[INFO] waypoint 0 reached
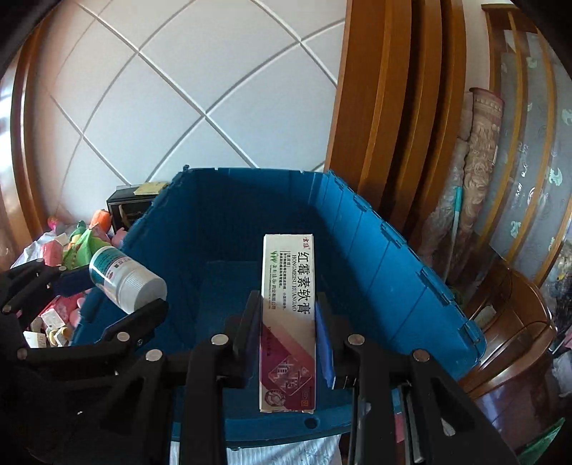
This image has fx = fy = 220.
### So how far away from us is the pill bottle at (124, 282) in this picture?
Approximately 0.104 m.

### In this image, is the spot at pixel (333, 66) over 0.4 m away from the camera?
yes

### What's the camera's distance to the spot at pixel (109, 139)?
Maybe 0.595 m.

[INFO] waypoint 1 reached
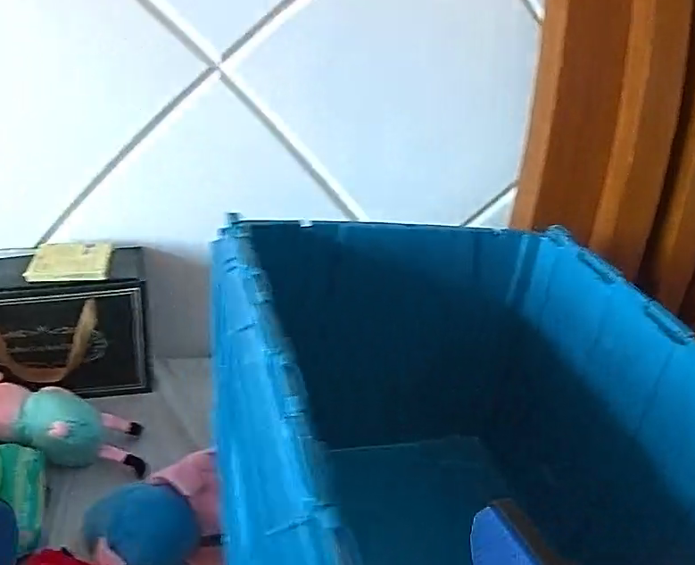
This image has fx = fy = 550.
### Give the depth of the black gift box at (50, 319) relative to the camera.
Around 0.614 m.

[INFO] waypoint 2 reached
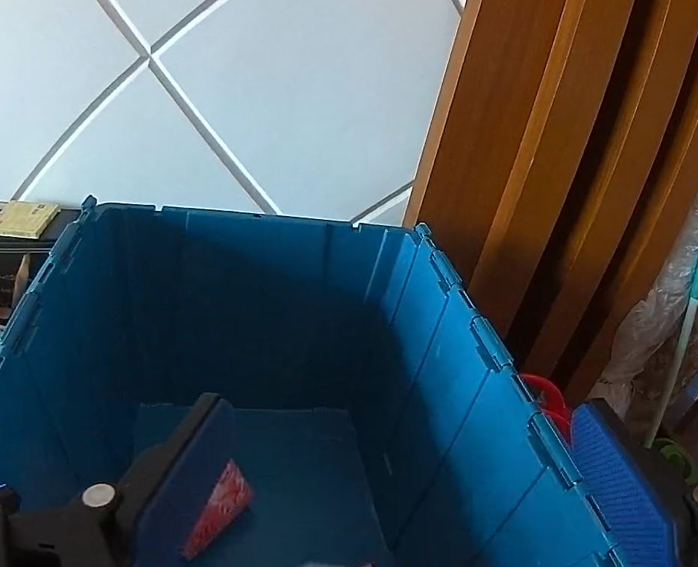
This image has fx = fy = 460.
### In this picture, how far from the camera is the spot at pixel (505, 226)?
The depth is 0.628 m.

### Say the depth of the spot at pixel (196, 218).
It's about 0.490 m away.

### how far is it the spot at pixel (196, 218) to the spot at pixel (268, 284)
Roughly 0.120 m in a straight line.

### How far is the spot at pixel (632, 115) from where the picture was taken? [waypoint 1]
I'd estimate 0.675 m.

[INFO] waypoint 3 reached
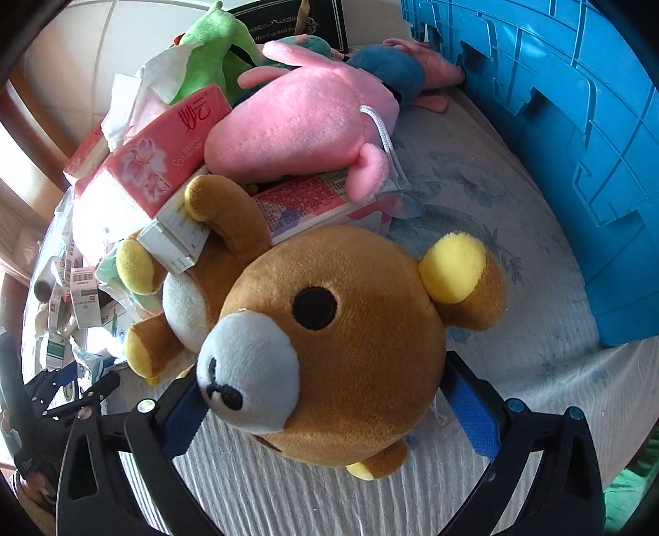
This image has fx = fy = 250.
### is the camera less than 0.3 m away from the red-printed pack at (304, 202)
yes

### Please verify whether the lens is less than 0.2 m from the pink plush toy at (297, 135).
yes

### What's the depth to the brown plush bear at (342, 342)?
The depth is 0.081 m.

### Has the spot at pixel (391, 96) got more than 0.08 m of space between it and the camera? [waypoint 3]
yes

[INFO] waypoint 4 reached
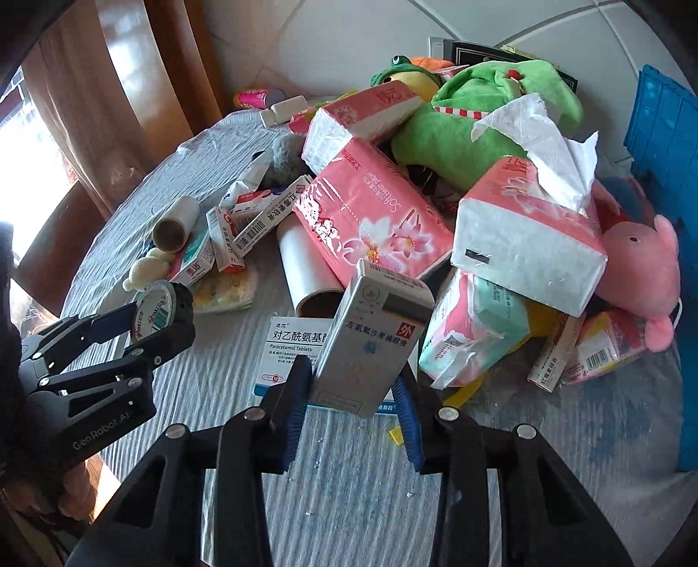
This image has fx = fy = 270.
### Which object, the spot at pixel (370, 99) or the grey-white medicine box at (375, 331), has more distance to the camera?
I think the spot at pixel (370, 99).

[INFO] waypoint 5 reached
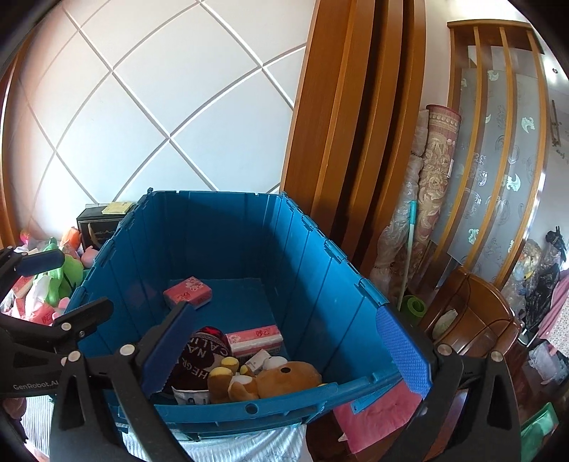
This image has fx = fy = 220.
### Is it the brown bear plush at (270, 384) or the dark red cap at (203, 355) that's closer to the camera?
I'd say the brown bear plush.

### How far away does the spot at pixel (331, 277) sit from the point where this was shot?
That's 0.367 m.

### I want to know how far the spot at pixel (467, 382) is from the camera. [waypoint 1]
Maybe 0.698 m.

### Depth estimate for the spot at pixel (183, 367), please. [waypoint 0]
The camera is 0.064 m from the spot at pixel (183, 367).

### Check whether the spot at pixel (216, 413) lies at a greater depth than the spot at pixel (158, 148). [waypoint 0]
no

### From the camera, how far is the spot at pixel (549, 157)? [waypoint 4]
Approximately 0.104 m.

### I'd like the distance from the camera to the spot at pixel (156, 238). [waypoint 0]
Close to 0.299 m.

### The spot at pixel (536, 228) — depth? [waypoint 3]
The spot at pixel (536, 228) sits about 0.180 m away.

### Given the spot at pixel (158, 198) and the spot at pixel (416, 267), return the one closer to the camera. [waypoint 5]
I'd say the spot at pixel (158, 198).

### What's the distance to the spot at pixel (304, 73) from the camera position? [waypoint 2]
Roughly 0.617 m.

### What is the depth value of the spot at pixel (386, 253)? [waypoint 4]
0.176 m from the camera.

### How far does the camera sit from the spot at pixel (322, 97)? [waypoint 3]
Depth: 0.098 m.

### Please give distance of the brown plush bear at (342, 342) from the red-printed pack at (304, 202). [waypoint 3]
Roughly 0.081 m.

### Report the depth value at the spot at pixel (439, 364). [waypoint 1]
Roughly 0.673 m from the viewpoint.

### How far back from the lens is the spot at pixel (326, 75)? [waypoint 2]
Its depth is about 0.623 m.

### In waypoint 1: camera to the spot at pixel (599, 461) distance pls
Roughly 0.520 m.

